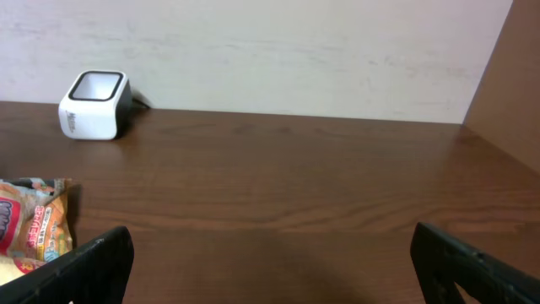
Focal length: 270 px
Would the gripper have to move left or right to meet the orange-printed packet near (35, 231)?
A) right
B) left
B) left

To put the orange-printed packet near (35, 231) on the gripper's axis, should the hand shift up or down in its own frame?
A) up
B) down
B) down

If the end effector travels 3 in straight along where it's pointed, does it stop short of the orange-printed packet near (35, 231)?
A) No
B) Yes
B) Yes

